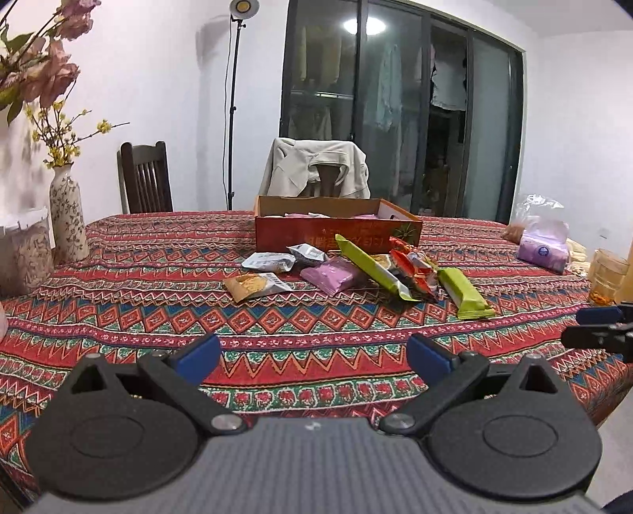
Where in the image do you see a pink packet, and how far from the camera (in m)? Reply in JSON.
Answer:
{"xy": [332, 274], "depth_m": 0.419}

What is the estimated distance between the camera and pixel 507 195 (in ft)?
7.96

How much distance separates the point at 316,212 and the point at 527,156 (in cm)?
274.4

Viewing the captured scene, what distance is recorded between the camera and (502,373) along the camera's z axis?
8.1 centimetres

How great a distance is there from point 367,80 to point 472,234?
180.0 centimetres

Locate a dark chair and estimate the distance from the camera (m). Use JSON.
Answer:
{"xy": [144, 178], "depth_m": 0.969}

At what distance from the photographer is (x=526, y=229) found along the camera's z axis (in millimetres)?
610

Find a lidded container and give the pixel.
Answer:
(23, 248)

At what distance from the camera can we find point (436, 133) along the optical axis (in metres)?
2.31

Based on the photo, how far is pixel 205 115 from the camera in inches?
69.82

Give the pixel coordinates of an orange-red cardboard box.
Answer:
[336, 233]

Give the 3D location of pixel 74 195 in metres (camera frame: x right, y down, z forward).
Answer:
(-0.449, -0.128, 0.406)

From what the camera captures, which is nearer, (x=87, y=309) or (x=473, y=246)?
(x=87, y=309)

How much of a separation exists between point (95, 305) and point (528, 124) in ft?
10.87

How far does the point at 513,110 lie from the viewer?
82.72 inches

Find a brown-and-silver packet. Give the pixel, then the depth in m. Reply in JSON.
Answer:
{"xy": [255, 285], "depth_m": 0.391}

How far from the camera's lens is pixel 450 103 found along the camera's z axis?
2.60 m

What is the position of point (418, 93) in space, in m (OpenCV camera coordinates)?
(0.851, -1.397, 2.038)

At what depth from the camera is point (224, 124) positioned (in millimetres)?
1827

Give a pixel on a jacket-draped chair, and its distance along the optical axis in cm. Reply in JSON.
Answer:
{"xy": [316, 168], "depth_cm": 144.2}

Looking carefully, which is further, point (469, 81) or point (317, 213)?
point (469, 81)

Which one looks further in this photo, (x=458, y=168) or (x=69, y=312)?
(x=458, y=168)

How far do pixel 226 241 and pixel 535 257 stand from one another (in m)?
0.71
